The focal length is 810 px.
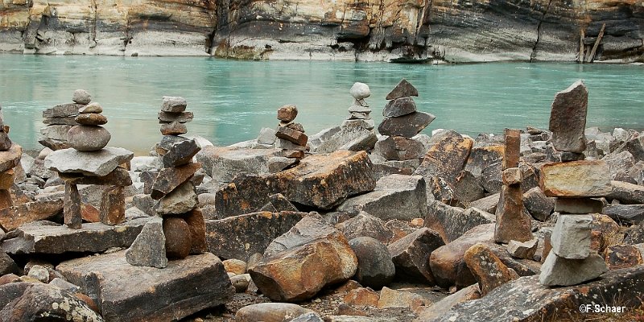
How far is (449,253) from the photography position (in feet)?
18.8

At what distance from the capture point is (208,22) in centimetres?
7112

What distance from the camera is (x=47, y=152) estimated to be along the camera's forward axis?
15.4m

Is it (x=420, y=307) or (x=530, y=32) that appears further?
(x=530, y=32)

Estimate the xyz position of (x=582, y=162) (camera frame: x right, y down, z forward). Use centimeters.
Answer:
(135, 1, 419)

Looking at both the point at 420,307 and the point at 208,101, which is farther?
the point at 208,101

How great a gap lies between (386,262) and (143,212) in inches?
129

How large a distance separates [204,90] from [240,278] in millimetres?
28752

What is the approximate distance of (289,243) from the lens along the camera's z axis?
591 cm

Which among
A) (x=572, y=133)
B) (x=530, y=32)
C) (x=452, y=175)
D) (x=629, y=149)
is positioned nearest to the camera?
(x=572, y=133)

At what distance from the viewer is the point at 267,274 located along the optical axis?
5449 millimetres

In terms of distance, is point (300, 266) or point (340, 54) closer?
point (300, 266)

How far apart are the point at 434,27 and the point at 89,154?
189ft

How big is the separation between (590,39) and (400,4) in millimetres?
14792

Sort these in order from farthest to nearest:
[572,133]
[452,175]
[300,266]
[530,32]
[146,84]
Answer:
[530,32], [146,84], [452,175], [300,266], [572,133]

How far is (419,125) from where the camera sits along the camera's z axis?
1152 cm

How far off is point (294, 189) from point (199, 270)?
8.42ft

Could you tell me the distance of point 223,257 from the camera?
6.61 meters

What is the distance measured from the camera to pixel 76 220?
6285 millimetres

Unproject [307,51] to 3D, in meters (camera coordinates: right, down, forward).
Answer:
(-1.10, -8.60, 63.12)

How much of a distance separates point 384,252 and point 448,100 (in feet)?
84.0

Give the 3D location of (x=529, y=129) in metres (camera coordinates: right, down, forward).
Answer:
(4.92, -0.75, 19.14)

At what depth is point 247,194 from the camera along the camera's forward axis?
26.3 feet
